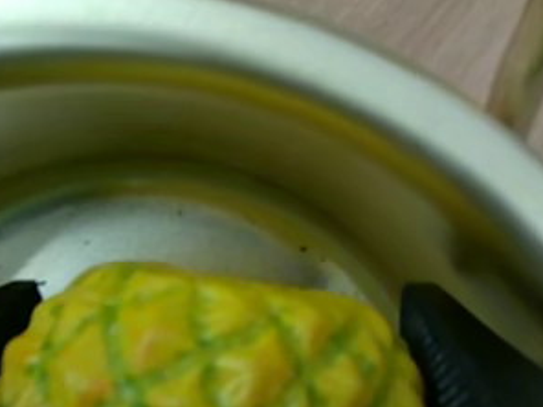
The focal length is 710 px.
The open pot seen at column 263, row 70 is how far from pixel column 376, row 351? Just about 38 mm.
Any idea how far pixel column 444, row 68 is from pixel column 184, row 319? It's about 99 mm.
Checking: how far is the open pot seen at column 263, row 70 from my camera right now? 84 mm, roughly.
If you stretched a string from pixel column 527, row 92 straight to pixel column 63, row 37, how long would it be? Roughly 114 mm.
